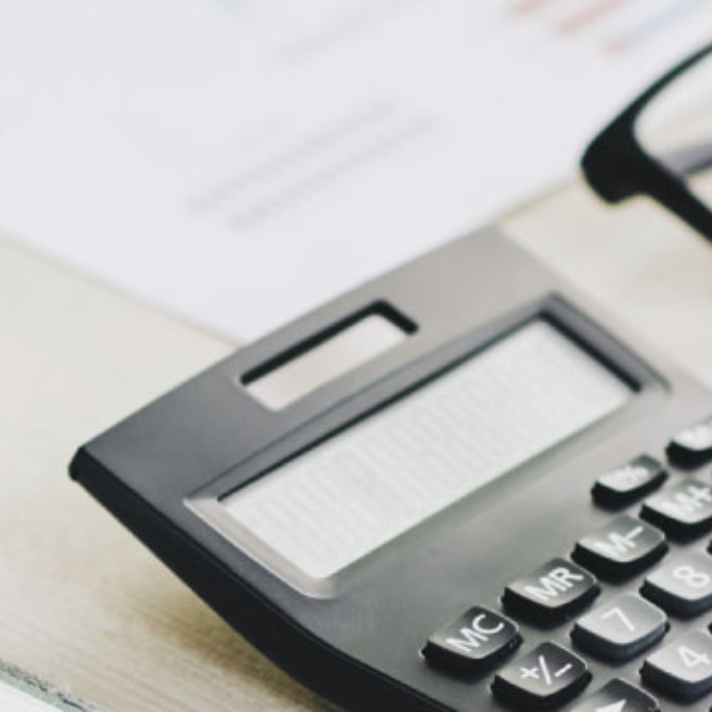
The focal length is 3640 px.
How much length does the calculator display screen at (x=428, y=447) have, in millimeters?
I make the calculator display screen at (x=428, y=447) about 64 mm.
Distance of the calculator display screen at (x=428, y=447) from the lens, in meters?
It's about 0.601 m away.
